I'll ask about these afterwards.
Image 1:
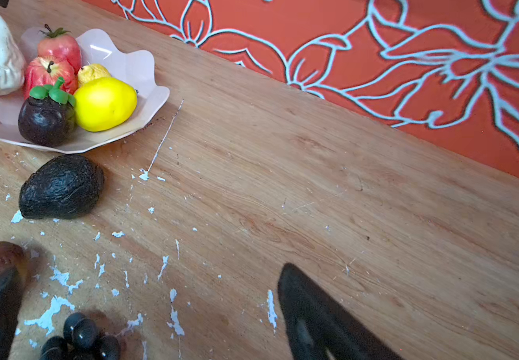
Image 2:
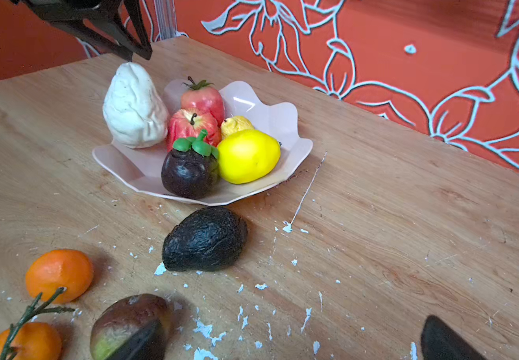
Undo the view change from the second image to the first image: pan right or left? left
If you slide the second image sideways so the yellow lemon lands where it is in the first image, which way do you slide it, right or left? left
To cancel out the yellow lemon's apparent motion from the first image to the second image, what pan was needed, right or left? right
